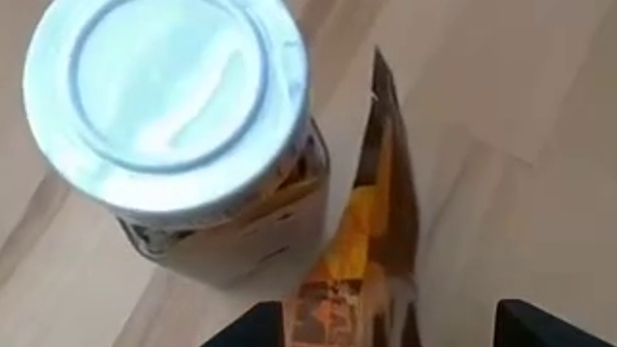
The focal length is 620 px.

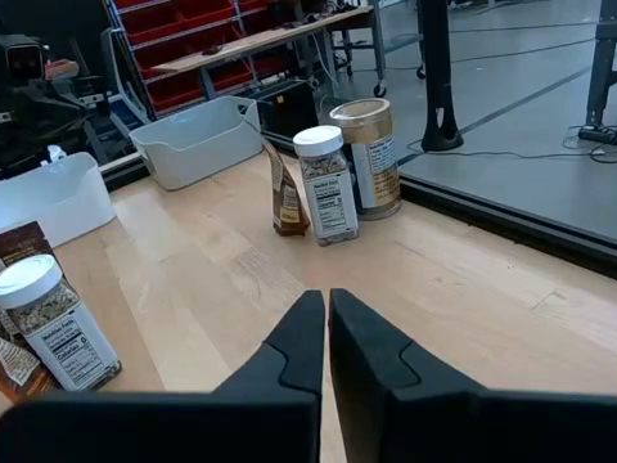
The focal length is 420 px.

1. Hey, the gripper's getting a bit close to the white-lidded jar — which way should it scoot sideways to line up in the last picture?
left
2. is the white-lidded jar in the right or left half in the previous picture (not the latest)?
left
